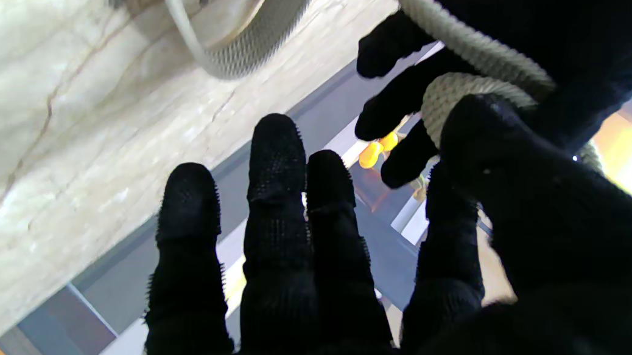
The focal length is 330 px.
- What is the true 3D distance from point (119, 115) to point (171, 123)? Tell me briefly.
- A string stretched from point (119, 115) to point (171, 123) would measure 6.2 cm.
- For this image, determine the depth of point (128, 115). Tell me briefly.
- Along the camera's viewing axis, point (128, 115) is 23.5 cm out.
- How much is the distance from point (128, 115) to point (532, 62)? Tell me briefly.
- Taking depth into account, point (128, 115) and point (532, 62) are 24.3 cm apart.
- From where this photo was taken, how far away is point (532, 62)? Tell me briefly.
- Point (532, 62) lies at roughly 13.7 cm from the camera.
